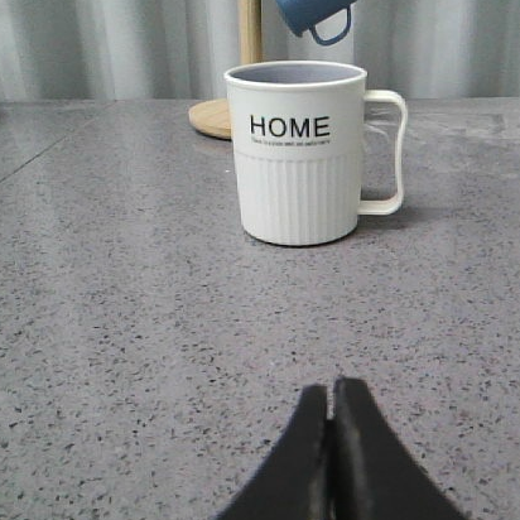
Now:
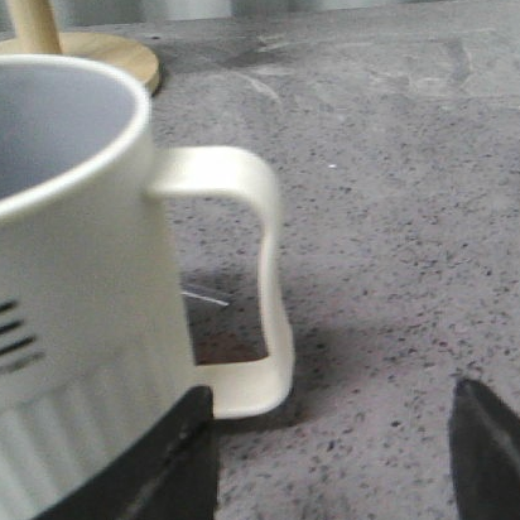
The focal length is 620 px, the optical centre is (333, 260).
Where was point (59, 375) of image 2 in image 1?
[331, 152]
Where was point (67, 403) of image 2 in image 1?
[330, 166]
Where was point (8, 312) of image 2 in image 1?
[325, 120]
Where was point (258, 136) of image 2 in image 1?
[375, 147]
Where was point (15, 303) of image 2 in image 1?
[328, 117]
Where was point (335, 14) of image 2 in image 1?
[420, 100]
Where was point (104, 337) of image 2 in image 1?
[345, 144]
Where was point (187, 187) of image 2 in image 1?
[378, 98]
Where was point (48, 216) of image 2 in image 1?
[344, 89]
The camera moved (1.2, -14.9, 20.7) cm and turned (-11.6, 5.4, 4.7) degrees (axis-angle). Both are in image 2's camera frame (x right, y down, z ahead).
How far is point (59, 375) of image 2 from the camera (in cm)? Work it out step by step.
Match in image 1: (331, 152)
Lens distortion: small
Corrected for the turn = (331, 152) rotated by (11.6, -5.4, -4.7) degrees = (256, 18)
Disparity in y = 18 - 375 = -357 px
Pixels from centre = 18 - 260 = -242 px
Depth = (focal length * move down - pixels from centre * move ahead) / disparity = (620 * (-14.9) - (-242) * 20.7) / (-357) = (-9238 - (-5009.4)) / (-357) = -4228.6 / (-357) = 11.8 cm
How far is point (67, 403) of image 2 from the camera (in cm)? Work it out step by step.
Match in image 1: (330, 166)
Lens distortion: small
Corrected for the turn = (330, 166) rotated by (11.6, -5.4, -4.7) degrees = (256, 34)
Disparity in y = 34 - 403 = -369 px
Pixels from centre = 34 - 260 = -226 px
Depth = (focal length * move down - pixels from centre * move ahead) / disparity = (620 * (-14.9) - (-226) * 20.7) / (-369) = (-9238 - (-4678.2)) / (-369) = -4559.8 / (-369) = 12.4 cm
